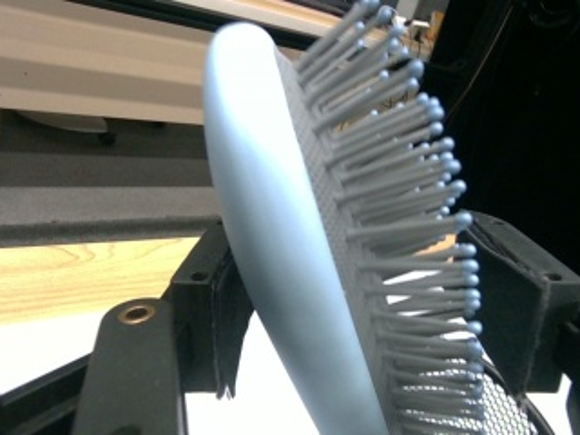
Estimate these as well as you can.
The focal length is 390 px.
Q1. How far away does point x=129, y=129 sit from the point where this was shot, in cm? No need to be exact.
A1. 188 cm

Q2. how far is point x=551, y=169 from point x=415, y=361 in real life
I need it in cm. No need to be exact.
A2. 137 cm

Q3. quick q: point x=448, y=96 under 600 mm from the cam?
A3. nope

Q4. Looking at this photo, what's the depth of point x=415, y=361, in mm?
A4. 67 mm

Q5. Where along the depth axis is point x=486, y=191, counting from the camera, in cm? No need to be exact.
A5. 141 cm

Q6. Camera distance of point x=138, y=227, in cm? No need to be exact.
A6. 133 cm

